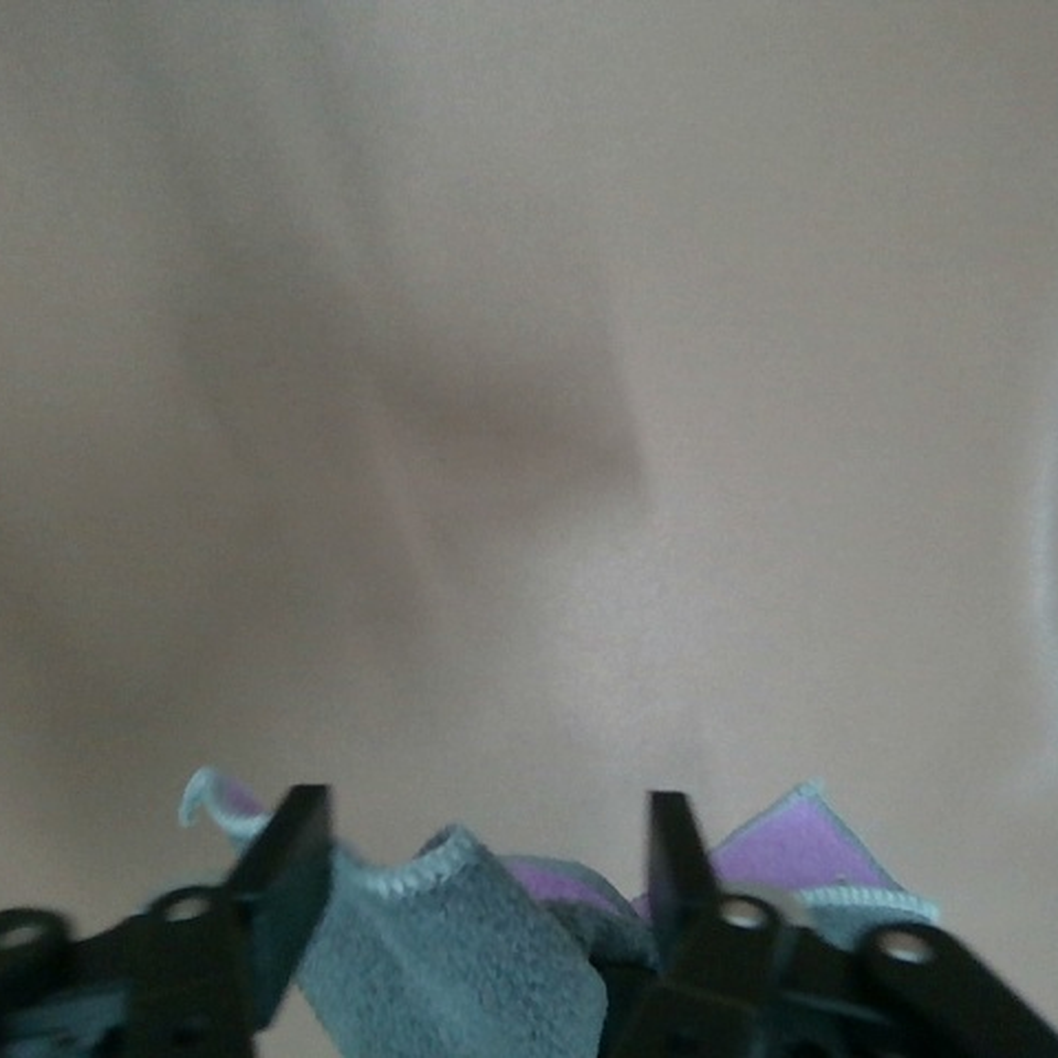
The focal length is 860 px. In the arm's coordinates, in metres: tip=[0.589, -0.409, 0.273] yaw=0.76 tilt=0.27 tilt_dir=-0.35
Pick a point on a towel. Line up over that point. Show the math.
Towel: at (470, 957)
Going straight down, the gripper lands at: (488, 861)
Error right in the picture ≈ -0.005 m
Error up in the picture ≈ -0.006 m
Picture right, in the arm's axes = (cos(yaw), sin(yaw)) = (cos(0.76), sin(0.76)) = (0.725, 0.689)
Picture up, in the arm's axes = (-sin(yaw), cos(yaw)) = (-0.689, 0.725)
Move = error right × picture right + error up × picture up = -0.005 × (0.725, 0.689) + (-0.006) × (-0.689, 0.725) = (0.001, -0.008) m
Goal = tip + move = (0.589, -0.409) + (0.001, -0.008) = (0.590, -0.417) m
Length of the move = √(0.001² + (-0.008)²) = 0.008 m
Already lined up (within 0.02 m)? 0.008 < 0.02, so yes
